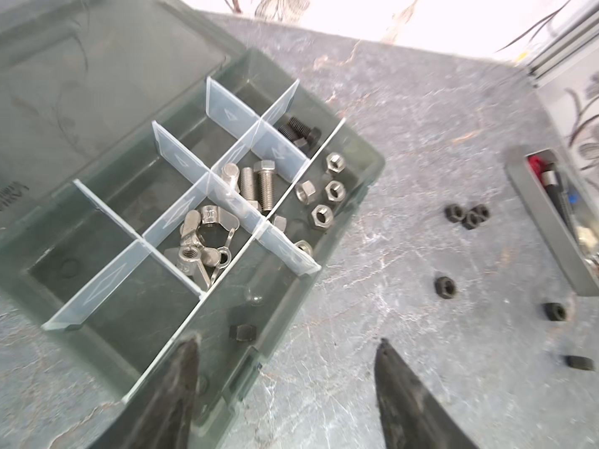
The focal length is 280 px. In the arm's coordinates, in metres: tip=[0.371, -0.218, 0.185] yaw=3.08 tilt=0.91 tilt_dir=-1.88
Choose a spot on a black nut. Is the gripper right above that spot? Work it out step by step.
Black nut: at (243, 332)
Going straight down, the gripper lands at: (224, 337)
Error right in the image ~ 0.017 m
Error up in the image ~ 0.004 m
Image right, in the arm's axes = (cos(yaw), sin(yaw)) = (cos(3.08), sin(3.08)) = (-0.998, 0.062)
Image up, in the arm's axes = (-sin(yaw), cos(yaw)) = (-0.062, -0.998)
Move = error right * image right + error up * image up = 0.017 * (-0.998, 0.062) + 0.004 * (-0.062, -0.998) = (-0.017, -0.003) m
New position = tip + move = (0.371, -0.218) + (-0.017, -0.003) = (0.354, -0.221) m
Distance to move = sqrt((-0.017)**2 + (-0.003)**2) = 0.017 m
Lined up (within 0.02 m)? 0.017 < 0.02, so yes
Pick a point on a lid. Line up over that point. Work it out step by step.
Lid: at (49, 76)
Going straight down, the gripper lands at: (224, 337)
Error right in the image ~ -0.193 m
Error up in the image ~ 0.227 m
Image right, in the arm's axes = (cos(yaw), sin(yaw)) = (cos(3.08), sin(3.08)) = (-0.998, 0.062)
Image up, in the arm's axes = (-sin(yaw), cos(yaw)) = (-0.062, -0.998)
Move = error right * image right + error up * image up = -0.193 * (-0.998, 0.062) + 0.227 * (-0.062, -0.998) = (0.179, -0.239) m
New position = tip + move = (0.371, -0.218) + (0.179, -0.239) = (0.550, -0.457) m
Distance to move = sqrt(0.179**2 + (-0.239)**2) = 0.299 m
Already lined up (within 0.02 m)? 0.299 >= 0.02, so no
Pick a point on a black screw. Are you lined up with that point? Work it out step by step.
Black screw: at (301, 130)
Going straight down, the gripper lands at: (224, 337)
Error right in the image ~ 0.071 m
Error up in the image ~ 0.206 m
Image right, in the arm's axes = (cos(yaw), sin(yaw)) = (cos(3.08), sin(3.08)) = (-0.998, 0.062)
Image up, in the arm's axes = (-sin(yaw), cos(yaw)) = (-0.062, -0.998)
Move = error right * image right + error up * image up = 0.071 * (-0.998, 0.062) + 0.206 * (-0.062, -0.998) = (-0.084, -0.201) m
New position = tip + move = (0.371, -0.218) + (-0.084, -0.201) = (0.287, -0.419) m
Distance to move = sqrt((-0.084)**2 + (-0.201)**2) = 0.218 m
Lined up (within 0.02 m)? 0.218 >= 0.02, so no
